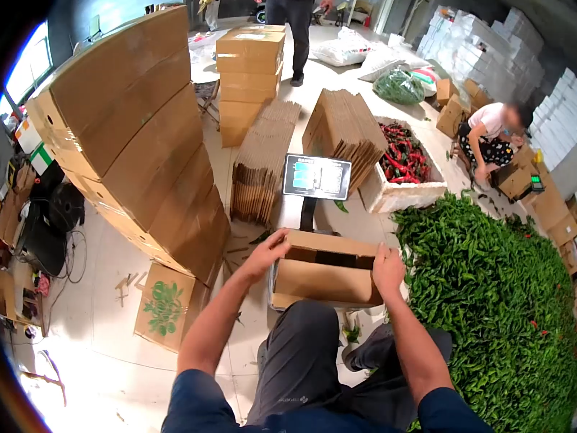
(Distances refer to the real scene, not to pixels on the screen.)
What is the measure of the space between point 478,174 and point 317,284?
1493mm

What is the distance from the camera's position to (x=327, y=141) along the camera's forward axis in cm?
93.0

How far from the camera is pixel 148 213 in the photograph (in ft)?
1.312

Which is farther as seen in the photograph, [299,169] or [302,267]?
[299,169]

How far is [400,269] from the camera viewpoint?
48.3 centimetres

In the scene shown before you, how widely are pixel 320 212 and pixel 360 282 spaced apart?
615 mm

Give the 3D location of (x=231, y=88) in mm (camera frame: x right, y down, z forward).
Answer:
(-286, -596, 891)

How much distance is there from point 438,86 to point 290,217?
84.23 inches

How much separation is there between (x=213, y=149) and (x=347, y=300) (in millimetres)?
1196

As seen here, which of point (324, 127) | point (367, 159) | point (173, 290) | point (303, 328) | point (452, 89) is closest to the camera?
point (303, 328)

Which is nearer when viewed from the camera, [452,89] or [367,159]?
[367,159]

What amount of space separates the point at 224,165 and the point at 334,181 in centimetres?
77.9

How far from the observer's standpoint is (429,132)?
1.575 m

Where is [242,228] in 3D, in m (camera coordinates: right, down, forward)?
(-0.216, 0.053, 1.026)

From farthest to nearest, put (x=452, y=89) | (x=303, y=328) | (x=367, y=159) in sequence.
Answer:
(x=452, y=89) → (x=367, y=159) → (x=303, y=328)

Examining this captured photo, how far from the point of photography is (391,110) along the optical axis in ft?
5.543

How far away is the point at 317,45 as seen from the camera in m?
1.852

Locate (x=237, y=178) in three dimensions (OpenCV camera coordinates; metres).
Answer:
(-0.186, -0.136, 0.775)

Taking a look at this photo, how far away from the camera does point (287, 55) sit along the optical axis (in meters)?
1.638

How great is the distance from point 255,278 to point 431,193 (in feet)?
3.185

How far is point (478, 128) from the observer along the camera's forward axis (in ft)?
3.194

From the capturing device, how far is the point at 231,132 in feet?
3.694

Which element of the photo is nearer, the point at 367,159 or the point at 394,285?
the point at 394,285
